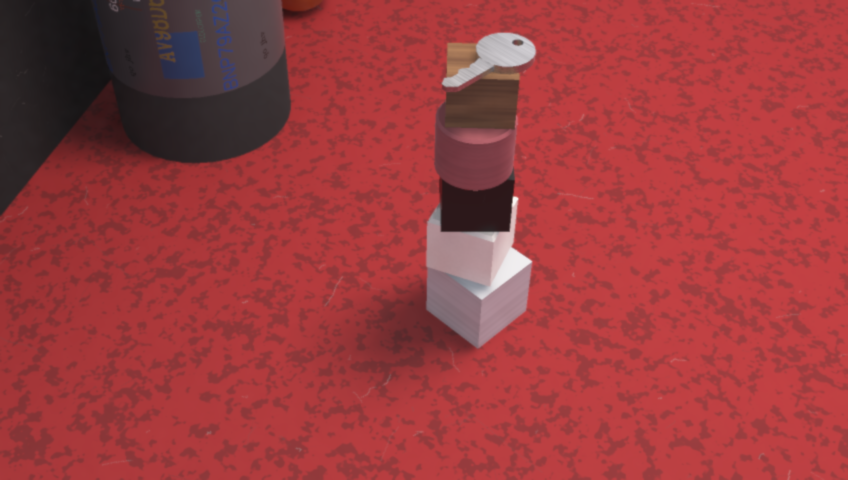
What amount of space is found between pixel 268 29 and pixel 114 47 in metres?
0.071

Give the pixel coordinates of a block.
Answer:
[481, 95]

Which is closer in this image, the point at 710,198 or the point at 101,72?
the point at 710,198

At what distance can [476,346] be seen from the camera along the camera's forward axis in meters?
0.420

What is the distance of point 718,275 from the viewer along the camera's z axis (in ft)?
1.482

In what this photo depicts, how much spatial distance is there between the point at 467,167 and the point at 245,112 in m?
0.174

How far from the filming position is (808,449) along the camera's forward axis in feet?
1.269

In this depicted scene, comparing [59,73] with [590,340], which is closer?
[590,340]

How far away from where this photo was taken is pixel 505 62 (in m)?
0.338

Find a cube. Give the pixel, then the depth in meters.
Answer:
[480,301], 0.400 meters

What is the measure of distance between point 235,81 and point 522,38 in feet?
0.582

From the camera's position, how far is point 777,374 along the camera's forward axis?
16.24 inches

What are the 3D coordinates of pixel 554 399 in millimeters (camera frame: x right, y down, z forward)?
(52, 63, 402)

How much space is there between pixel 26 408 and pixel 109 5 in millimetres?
179

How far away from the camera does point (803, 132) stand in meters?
0.526

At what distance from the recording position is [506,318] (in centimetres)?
42.5

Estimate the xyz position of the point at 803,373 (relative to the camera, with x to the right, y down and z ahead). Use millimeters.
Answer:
(155, 54, 413)

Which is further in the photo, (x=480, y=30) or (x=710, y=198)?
(x=480, y=30)

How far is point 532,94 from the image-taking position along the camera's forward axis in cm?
54.6
